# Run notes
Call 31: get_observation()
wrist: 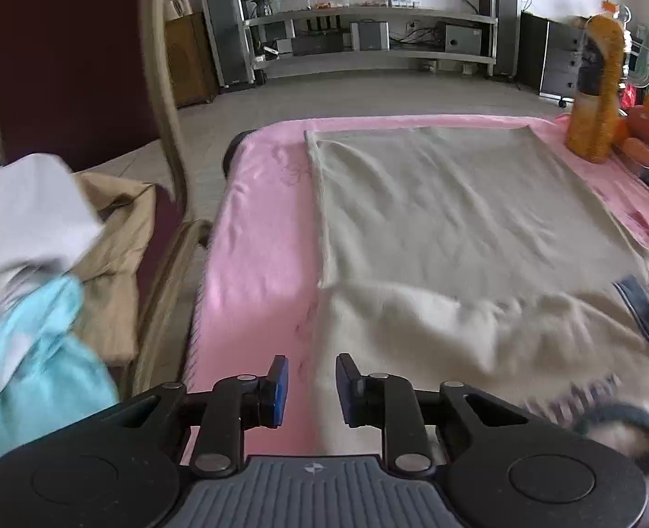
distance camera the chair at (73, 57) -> 29.8 centimetres.
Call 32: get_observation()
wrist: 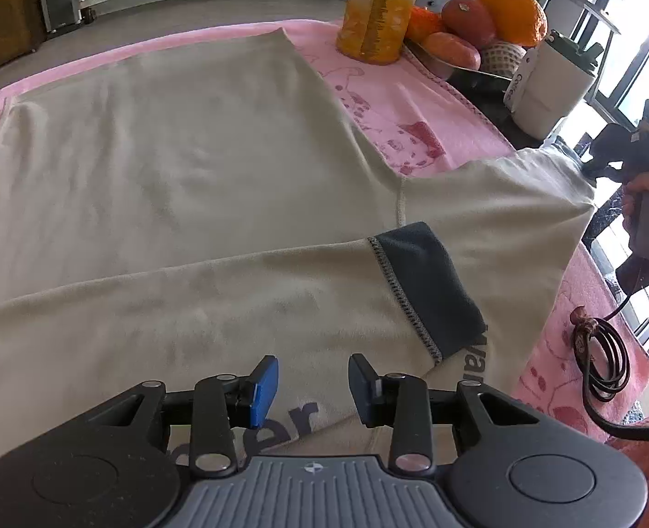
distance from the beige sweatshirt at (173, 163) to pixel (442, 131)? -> 26.2 centimetres.
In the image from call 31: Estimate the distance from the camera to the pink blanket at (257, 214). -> 37.5 centimetres.
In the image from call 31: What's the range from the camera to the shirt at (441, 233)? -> 32.5 centimetres.
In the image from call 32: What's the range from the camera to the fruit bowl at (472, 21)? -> 35.5 centimetres.
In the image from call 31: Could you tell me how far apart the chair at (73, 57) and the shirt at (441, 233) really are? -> 50.7 centimetres.
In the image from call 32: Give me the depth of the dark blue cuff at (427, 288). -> 21.1 centimetres.
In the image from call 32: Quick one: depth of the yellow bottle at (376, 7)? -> 32.3 centimetres.
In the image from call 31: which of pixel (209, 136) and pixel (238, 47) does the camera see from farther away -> Pixel (238, 47).
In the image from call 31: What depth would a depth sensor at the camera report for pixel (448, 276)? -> 28.4 centimetres.
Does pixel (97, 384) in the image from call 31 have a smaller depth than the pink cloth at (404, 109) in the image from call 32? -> Yes.
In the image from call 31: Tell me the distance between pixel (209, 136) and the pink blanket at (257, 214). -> 136.3 centimetres.
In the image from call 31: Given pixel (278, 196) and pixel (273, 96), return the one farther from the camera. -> Pixel (273, 96).
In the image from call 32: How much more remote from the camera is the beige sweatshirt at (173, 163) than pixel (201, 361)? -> 7.3 centimetres.
